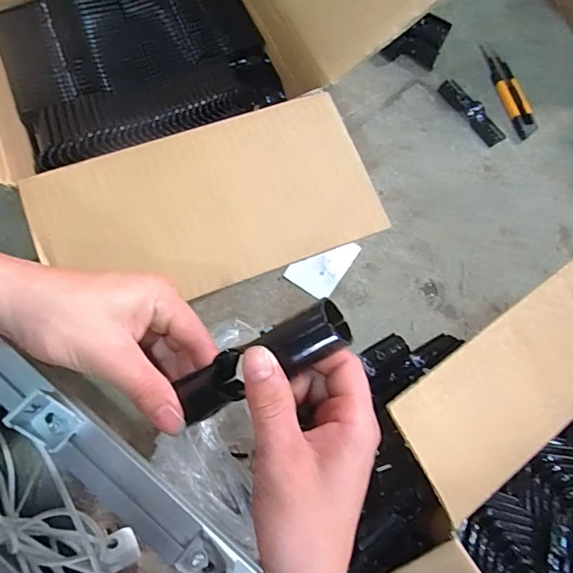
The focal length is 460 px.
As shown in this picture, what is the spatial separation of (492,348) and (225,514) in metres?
0.309

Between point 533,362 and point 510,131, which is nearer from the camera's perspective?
point 533,362

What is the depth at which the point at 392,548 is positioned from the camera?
476 millimetres

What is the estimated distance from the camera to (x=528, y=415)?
42.3 centimetres

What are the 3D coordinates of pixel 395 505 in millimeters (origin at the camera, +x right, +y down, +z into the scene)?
(113, 227, 475)

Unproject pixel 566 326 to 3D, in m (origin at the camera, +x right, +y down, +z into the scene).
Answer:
(0.265, 0.038, 0.435)

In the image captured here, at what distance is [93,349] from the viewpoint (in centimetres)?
25.3

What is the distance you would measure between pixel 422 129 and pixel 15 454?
711 mm

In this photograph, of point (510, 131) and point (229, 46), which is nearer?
point (229, 46)

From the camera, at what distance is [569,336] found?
438 mm

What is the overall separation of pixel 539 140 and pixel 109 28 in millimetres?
623

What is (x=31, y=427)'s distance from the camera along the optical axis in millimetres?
399

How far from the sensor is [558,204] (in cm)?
67.7

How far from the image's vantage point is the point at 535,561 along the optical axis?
455 millimetres

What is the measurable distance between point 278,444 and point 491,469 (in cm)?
27.6

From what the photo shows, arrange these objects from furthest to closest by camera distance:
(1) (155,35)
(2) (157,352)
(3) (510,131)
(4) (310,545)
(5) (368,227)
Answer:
(3) (510,131)
(1) (155,35)
(5) (368,227)
(2) (157,352)
(4) (310,545)

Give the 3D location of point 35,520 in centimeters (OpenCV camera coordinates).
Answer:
(-25.7, 23.9, 47.0)

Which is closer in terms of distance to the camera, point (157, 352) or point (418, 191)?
point (157, 352)

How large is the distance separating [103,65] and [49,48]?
67 millimetres

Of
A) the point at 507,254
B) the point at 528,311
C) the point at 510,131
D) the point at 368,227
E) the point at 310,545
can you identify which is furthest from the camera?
the point at 510,131

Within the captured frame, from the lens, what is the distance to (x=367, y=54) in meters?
0.393

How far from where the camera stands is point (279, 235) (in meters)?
0.359

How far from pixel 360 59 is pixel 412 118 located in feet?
1.184
